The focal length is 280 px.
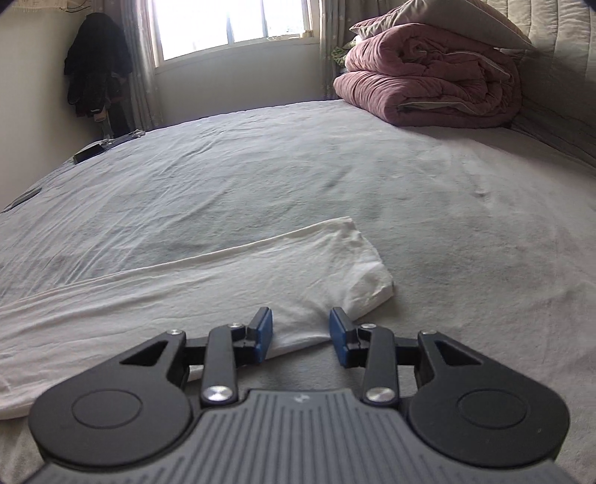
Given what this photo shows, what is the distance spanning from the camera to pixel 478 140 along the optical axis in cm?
49.9

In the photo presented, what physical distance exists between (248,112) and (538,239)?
3.815ft

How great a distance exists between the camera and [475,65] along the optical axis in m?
0.529

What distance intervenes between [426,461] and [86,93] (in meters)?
2.502

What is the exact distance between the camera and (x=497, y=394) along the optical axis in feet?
0.153

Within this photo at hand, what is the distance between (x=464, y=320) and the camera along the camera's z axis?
0.493 feet

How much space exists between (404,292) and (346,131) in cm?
49.8

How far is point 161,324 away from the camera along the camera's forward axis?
0.171 m

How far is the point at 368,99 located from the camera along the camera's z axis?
2.350ft

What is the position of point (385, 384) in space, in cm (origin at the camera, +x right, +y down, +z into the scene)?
(2.1, 3.4, 6.1)

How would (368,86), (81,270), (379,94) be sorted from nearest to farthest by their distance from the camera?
(81,270)
(379,94)
(368,86)

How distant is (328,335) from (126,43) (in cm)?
258.9

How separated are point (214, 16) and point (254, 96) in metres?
0.906

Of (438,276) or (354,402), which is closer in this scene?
(354,402)

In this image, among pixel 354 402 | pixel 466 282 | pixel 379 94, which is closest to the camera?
pixel 354 402

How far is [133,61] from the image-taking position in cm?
159.0

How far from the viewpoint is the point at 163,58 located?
5.979 feet

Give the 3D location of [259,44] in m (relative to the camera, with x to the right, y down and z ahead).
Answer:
(-0.322, -1.632, 1.772)

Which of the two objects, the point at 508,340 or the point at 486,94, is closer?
the point at 508,340

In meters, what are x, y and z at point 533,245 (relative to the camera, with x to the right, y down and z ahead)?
(0.224, -0.002, 0.196)

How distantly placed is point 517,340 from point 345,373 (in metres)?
0.114

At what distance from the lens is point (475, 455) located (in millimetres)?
33

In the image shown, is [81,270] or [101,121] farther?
[101,121]
